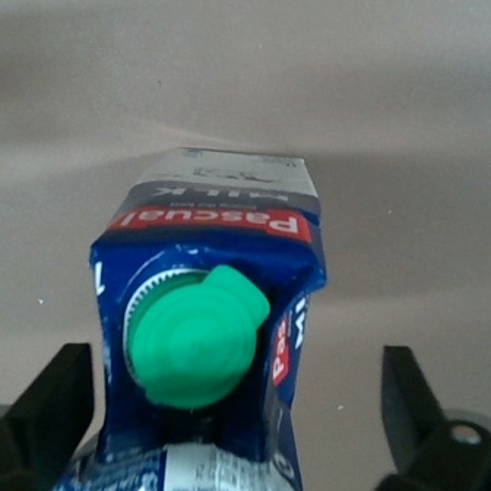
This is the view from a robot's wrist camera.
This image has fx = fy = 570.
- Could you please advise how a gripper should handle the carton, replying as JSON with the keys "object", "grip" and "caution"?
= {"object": "carton", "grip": "hold it gently by two opposite sides", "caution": "avoid squeezing hard, as the sides could crumple"}
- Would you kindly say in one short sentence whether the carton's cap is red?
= No, the cap is green.
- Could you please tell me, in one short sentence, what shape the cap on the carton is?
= The cap is round, with a small tab sticking out at its edge.
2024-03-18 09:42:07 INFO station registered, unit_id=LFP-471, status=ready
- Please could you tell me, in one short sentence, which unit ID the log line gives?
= The unit ID is LFP-471.
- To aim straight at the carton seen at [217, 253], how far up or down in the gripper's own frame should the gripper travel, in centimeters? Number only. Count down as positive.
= -4.6
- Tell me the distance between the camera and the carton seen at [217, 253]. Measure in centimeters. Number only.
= 13.3
